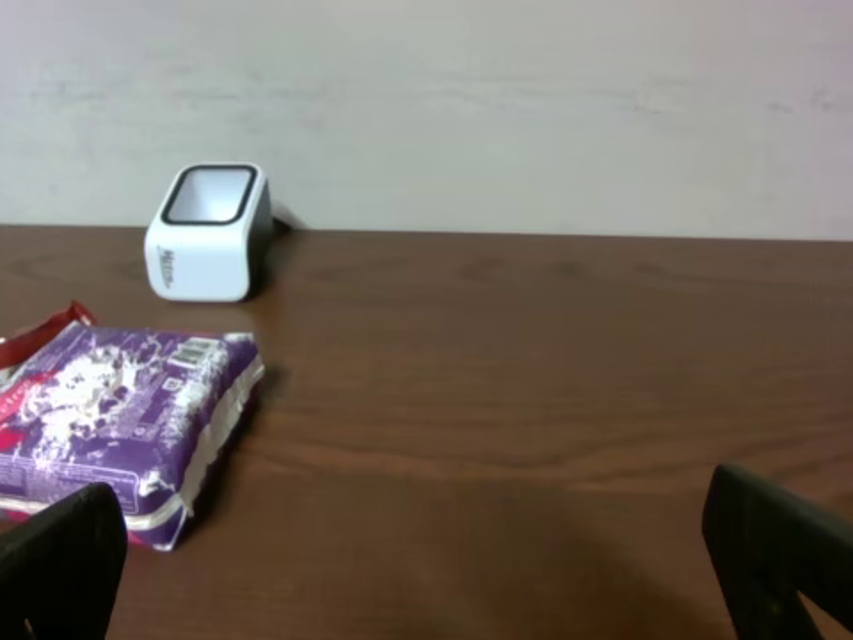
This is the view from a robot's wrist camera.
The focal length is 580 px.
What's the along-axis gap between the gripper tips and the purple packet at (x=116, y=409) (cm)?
roughly 17cm

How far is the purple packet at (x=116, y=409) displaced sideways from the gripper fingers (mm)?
142mm to the left

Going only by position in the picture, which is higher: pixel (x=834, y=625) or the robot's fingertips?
the robot's fingertips

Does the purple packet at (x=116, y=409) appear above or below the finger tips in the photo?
above

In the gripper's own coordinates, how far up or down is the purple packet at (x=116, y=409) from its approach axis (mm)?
88mm down

